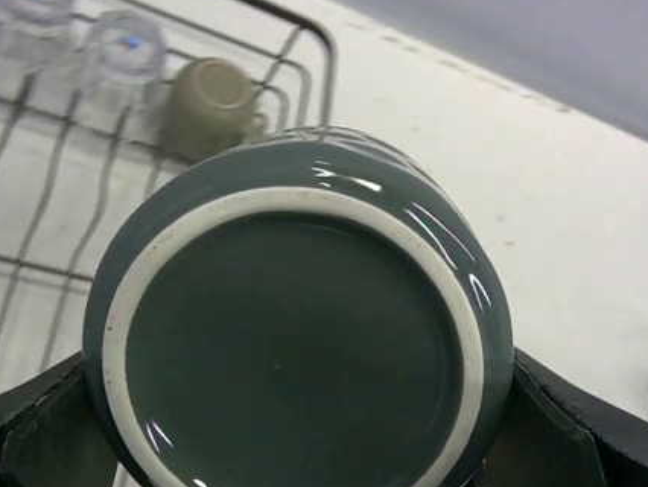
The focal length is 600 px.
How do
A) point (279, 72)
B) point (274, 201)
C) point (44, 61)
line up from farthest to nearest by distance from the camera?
point (279, 72), point (44, 61), point (274, 201)

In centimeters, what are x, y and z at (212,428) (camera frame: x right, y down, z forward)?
(-2.0, 3.3, 10.4)

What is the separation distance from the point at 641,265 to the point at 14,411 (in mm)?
684

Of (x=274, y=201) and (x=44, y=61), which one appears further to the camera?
(x=44, y=61)

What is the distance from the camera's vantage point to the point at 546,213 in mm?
614

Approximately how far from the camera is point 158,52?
38.8 cm

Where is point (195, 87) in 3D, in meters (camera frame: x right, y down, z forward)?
(-0.087, -0.105, 0.407)

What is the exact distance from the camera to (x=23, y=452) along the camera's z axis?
0.269 feet

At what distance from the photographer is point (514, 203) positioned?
601 mm

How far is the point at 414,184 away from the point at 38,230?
14.54 inches

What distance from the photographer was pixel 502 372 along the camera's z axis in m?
0.10

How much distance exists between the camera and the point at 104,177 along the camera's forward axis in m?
0.43

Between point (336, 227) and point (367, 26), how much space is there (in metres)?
0.55

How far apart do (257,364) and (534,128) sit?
2.044ft

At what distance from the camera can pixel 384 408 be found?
0.10m

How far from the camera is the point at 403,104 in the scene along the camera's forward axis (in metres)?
0.59

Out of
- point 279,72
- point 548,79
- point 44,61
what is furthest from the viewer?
point 548,79

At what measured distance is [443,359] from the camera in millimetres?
102

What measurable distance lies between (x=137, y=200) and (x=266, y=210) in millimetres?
370

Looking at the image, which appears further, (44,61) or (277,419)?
(44,61)

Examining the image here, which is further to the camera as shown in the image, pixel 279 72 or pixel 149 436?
pixel 279 72

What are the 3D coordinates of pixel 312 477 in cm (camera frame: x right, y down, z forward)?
(-0.2, 4.2, 10.5)

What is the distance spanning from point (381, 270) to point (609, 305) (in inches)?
22.91
